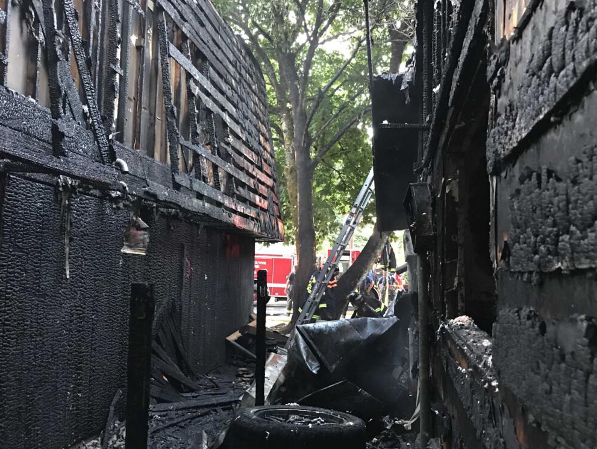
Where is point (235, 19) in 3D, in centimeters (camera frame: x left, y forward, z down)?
(202, 1778, -653)

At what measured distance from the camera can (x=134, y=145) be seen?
669 centimetres

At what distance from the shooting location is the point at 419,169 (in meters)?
6.26

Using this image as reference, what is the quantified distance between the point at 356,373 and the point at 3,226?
4.37 meters

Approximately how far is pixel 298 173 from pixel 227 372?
7.88m

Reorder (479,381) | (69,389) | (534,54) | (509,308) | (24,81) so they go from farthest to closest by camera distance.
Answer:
1. (69,389)
2. (24,81)
3. (479,381)
4. (509,308)
5. (534,54)

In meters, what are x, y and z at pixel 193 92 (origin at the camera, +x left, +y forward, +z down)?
(1.63, 8.66, -2.06)

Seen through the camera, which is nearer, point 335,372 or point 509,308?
point 509,308

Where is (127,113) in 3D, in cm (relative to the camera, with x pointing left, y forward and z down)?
(202, 659, -131)

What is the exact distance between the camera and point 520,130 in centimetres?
142

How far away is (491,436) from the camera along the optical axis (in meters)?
1.80

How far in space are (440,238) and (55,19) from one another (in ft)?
12.5

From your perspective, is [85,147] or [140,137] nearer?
[85,147]

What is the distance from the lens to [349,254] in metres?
30.4

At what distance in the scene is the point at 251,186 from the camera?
1164 cm

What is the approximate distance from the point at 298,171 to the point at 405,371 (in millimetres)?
10411

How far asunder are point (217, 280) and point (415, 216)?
6744mm

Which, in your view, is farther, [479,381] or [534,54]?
[479,381]

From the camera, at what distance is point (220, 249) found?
1088 cm

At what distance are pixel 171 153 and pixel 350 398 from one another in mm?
3950

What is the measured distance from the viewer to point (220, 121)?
1001 cm

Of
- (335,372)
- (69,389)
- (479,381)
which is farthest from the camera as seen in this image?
(335,372)

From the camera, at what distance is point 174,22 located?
8173mm
